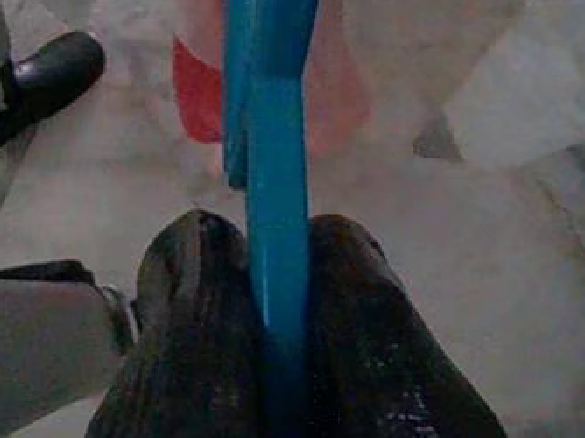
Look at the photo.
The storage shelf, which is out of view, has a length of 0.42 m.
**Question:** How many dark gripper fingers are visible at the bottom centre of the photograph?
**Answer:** There are two dark gripper fingers.

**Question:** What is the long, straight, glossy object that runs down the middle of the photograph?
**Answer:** A blue plastic-looking bar

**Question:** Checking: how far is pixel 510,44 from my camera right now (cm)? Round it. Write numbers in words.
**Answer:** seventy-six centimetres

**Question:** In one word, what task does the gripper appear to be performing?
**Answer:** Grasping

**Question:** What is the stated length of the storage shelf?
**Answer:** 0.42 m

